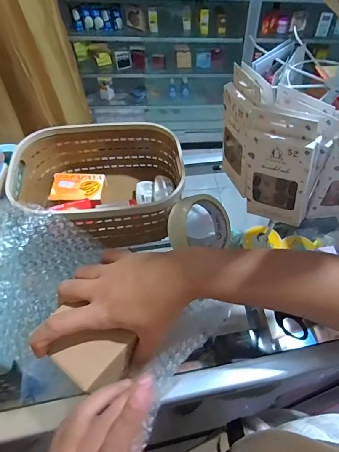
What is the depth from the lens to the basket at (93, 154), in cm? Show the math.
Opposite edges: (4, 183), (184, 183)
True size parallel to the image plane ≈ 25.9 cm
Size in pixels = 184 − 4 = 180 px
Focal length ≈ 330 px
Depth = focal length × true size ÷ size in pixels = 330 × 25.9 ÷ 180 = 47.5 cm
